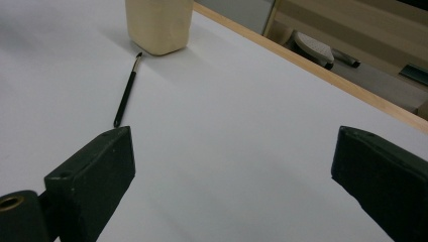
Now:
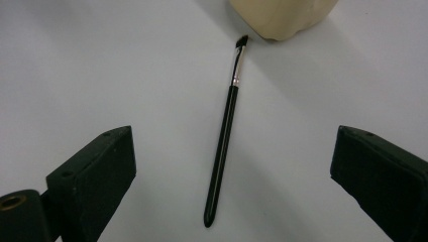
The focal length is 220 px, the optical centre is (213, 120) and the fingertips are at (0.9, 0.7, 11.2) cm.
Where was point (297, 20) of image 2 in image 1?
[165, 42]
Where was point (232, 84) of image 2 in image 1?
[132, 72]
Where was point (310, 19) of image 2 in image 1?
[173, 43]
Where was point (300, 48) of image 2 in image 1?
[173, 59]
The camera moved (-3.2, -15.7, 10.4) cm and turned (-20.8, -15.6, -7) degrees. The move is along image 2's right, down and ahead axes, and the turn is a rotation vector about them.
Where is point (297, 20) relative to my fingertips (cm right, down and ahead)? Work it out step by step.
Same point in image 1: (165, 42)
Lens distortion: small
With the camera's turn undone = (165, 42) rotated by (20.8, 15.6, 7) degrees = (240, -67)
Shift in y = -67 - 20 = -87 px
Pixels from centre = -67 - 120 = -187 px
Depth = (focal length · move down - pixels from centre · move ahead) / shift = (220 · (-15.7) - (-187) · 10.4) / (-87) = (-3454 - (-1944.8)) / (-87) = -1509.2 / (-87) = 17.3 cm
Right of the camera = (x - centre x) · depth / focal length = (297 - 213) · 17.3 / 220 = 6.6 cm
Down from the camera = (y - centre y) · depth / focal length = (20 - 120) · 17.3 / 220 = -7.9 cm
From the fingertips = (right, down, depth) - fingertips = (6.6, -7.9, 17.3) - (0.9, 0.7, 11.2) = (5.7, -8.6, 6.1) cm
Would closing now pinch that exact spot? no
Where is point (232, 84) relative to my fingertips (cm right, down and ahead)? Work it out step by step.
Same point in image 1: (132, 72)
Lens distortion: small
With the camera's turn undone = (132, 72) rotated by (20.8, 15.6, 7) degrees = (200, -25)
Shift in y = -25 - 84 = -109 px
Pixels from centre = -25 - 120 = -145 px
Depth = (focal length · move down - pixels from centre · move ahead) / shift = (220 · (-15.7) - (-145) · 10.4) / (-109) = (-3454 - (-1508)) / (-109) = -1946 / (-109) = 17.9 cm
Right of the camera = (x - centre x) · depth / focal length = (232 - 213) · 17.9 / 220 = 1.5 cm
Down from the camera = (y - centre y) · depth / focal length = (84 - 120) · 17.9 / 220 = -2.9 cm
From the fingertips = (right, down, depth) - fingertips = (1.5, -2.9, 17.9) - (0.9, 0.7, 11.2) = (0.6, -3.6, 6.7) cm
Would closing now pinch that exact spot? no
